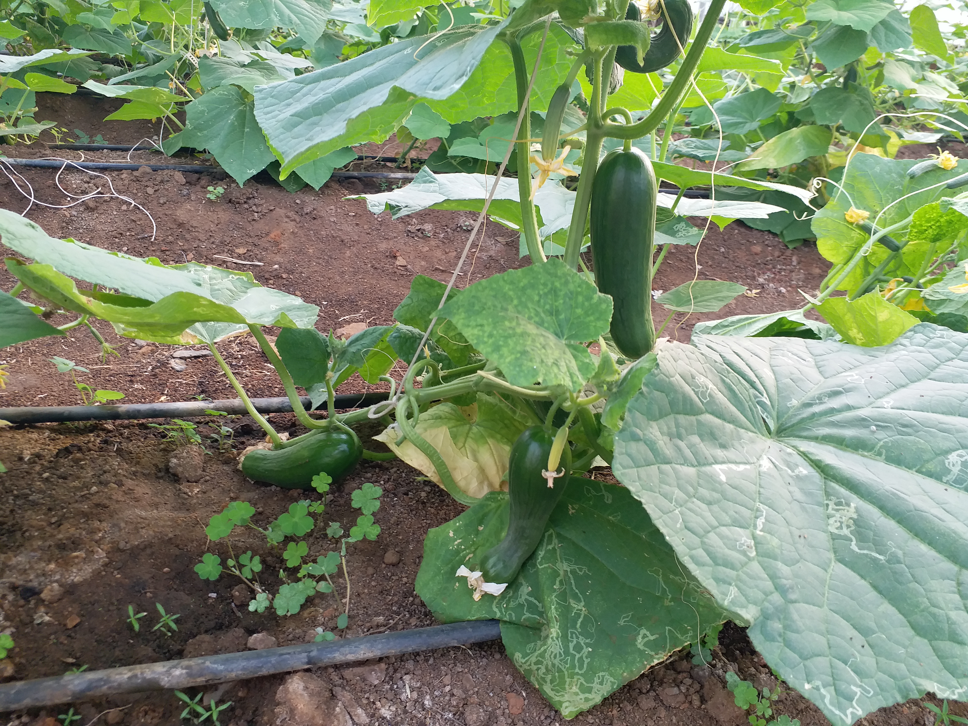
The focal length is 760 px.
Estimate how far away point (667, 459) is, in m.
0.452
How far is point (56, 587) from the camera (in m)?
0.544
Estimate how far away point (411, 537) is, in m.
0.632
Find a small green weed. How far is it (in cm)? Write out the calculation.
Pixel: (295, 550)
Edge pixels: (198, 575), (379, 527)
Size in pixels = √((379 − 198)² + (575 − 527)²) = 187 px
Real size ≈ 14.2 cm
Depth = focal length × real size / size in pixels = 760 × 14.2 / 187 = 57.7 cm
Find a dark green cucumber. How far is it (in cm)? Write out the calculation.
Pixel: (625, 246)
Edge pixels: (620, 149), (631, 356)
Size in pixels = √((631 − 620)² + (356 − 149)²) = 207 px
Real size ≈ 14.8 cm
Depth = focal length × real size / size in pixels = 760 × 14.8 / 207 = 54.3 cm
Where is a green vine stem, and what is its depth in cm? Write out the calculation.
Pixel: (525, 154)
Edge pixels: (517, 36), (532, 260)
Size in pixels = √((532 − 517)² + (260 − 36)²) = 225 px
Real size ≈ 16.5 cm
Depth = focal length × real size / size in pixels = 760 × 16.5 / 225 = 55.7 cm
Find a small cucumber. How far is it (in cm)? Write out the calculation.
Pixel: (526, 501)
Edge pixels: (502, 581), (549, 428)
Size in pixels = √((549 − 502)² + (581 − 428)²) = 160 px
Real size ≈ 11.2 cm
Depth = focal length × real size / size in pixels = 760 × 11.2 / 160 = 53.2 cm
